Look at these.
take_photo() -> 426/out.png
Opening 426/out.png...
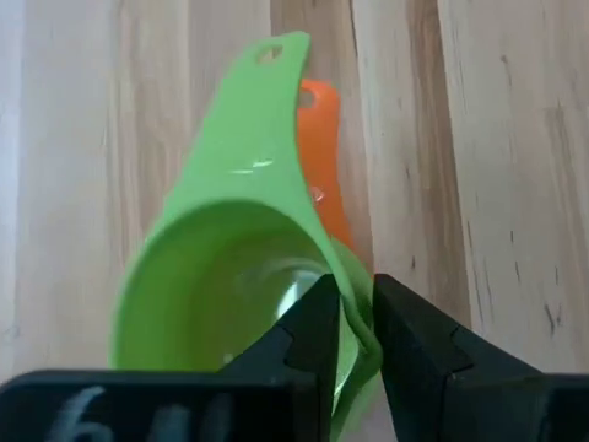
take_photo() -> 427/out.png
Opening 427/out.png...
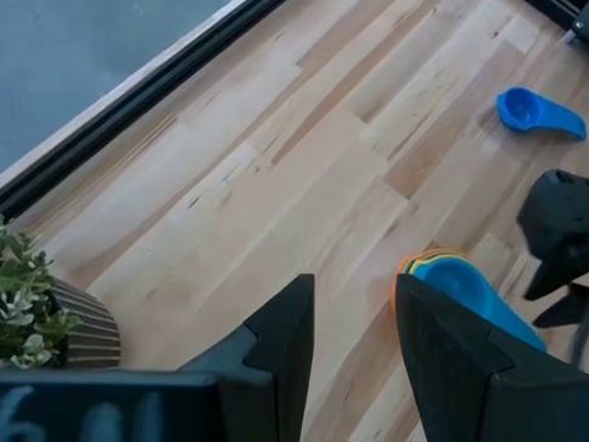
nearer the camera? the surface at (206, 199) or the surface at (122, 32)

The surface at (206, 199)

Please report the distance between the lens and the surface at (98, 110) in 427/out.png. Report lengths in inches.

16.6 inches

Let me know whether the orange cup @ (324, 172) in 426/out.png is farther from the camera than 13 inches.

No

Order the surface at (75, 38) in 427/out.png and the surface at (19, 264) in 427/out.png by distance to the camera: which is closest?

The surface at (19, 264) in 427/out.png

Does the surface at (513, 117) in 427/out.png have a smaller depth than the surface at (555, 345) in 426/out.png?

No

